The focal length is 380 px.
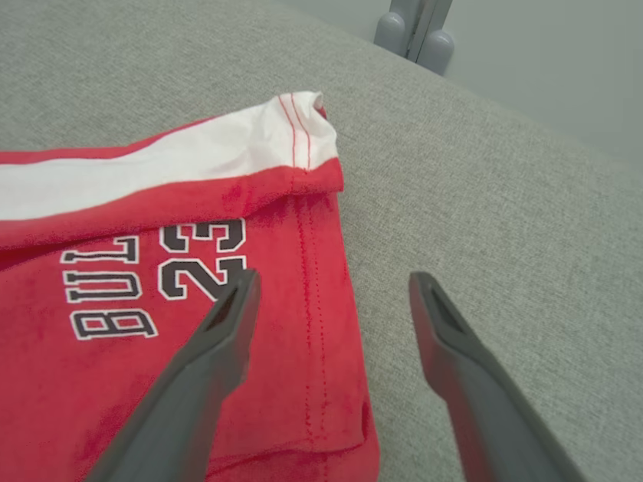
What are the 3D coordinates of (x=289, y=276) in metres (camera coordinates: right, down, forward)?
(-0.012, 0.014, 0.148)

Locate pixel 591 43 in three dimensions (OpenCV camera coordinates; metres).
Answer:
(0.303, -0.222, 0.421)

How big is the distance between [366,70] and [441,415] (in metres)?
0.201

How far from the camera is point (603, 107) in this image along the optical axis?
0.462 metres

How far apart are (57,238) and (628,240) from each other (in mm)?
263

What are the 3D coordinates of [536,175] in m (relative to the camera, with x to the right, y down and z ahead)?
(0.120, -0.037, 0.213)

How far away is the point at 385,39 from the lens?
0.541 m

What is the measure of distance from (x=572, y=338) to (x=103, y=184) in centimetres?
20.4

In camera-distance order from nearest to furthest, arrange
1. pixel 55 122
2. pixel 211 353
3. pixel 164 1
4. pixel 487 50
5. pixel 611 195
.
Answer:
1. pixel 211 353
2. pixel 55 122
3. pixel 611 195
4. pixel 164 1
5. pixel 487 50

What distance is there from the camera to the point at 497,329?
0.523 ft

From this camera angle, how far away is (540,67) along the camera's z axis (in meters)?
0.468

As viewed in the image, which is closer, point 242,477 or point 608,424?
point 242,477

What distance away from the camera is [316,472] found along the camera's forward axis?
11.9cm

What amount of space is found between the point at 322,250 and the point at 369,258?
2.6 cm

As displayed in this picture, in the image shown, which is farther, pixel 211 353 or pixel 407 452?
pixel 407 452

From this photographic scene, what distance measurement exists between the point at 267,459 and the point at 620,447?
136mm

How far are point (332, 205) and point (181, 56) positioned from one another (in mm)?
143

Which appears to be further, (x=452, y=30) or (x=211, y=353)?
(x=452, y=30)

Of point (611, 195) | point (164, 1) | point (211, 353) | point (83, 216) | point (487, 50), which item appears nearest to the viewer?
point (211, 353)

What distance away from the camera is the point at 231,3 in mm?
263

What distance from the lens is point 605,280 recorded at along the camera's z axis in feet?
0.591

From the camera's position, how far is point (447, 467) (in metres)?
0.132

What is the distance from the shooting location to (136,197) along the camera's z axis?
0.141m
